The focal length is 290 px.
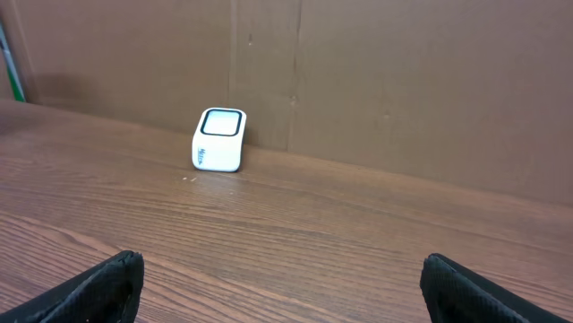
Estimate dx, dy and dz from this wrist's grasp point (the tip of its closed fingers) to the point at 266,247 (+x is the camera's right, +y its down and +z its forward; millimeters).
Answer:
(-22, 76, 277)

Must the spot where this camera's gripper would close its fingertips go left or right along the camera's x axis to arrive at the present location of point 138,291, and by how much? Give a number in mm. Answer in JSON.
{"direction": "left", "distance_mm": 47}

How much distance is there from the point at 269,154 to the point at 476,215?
401 mm

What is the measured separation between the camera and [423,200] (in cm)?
51.3

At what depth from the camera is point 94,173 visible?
502mm

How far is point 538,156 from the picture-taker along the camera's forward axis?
51.1 centimetres

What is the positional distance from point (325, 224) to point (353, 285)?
11.2 centimetres

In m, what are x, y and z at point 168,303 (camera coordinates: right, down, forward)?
(-0.115, 0.143, 0.287)

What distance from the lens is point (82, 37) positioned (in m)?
0.709

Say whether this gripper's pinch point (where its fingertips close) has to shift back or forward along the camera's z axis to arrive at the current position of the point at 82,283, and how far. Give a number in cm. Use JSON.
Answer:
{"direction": "back", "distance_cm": 2.6}

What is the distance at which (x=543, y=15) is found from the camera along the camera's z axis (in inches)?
17.20

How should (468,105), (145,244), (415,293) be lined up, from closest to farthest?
(415,293) → (145,244) → (468,105)

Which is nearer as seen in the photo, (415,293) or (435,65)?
(415,293)

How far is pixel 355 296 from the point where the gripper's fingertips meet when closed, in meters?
0.258

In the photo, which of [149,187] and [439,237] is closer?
[439,237]

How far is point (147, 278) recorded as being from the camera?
31.2 cm

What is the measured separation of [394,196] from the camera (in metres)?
0.514

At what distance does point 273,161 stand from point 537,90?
47.4cm

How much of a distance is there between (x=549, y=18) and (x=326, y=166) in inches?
16.61

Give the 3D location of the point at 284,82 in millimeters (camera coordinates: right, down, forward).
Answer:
(1, -160, 596)

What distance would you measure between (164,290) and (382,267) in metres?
0.252

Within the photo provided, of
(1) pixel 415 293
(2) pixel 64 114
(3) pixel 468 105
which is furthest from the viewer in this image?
(2) pixel 64 114

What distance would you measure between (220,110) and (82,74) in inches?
17.79

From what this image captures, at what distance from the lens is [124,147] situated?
1.992 ft

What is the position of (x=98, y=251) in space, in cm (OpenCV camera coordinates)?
(-22.0, 10.8, 34.1)

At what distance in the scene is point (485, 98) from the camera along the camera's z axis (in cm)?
49.9

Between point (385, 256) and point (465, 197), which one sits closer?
point (385, 256)
